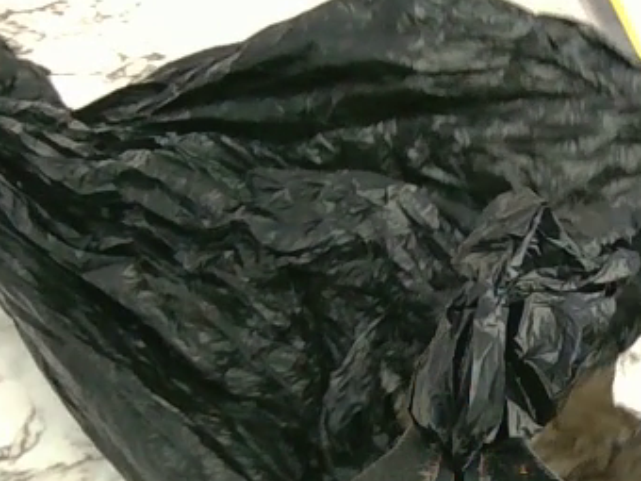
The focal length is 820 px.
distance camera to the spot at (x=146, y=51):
46 cm
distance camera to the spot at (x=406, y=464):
10 cm
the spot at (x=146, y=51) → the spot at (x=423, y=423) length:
39 cm
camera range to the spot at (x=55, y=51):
44 cm
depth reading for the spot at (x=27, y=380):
39 cm
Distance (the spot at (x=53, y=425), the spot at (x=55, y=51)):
18 cm
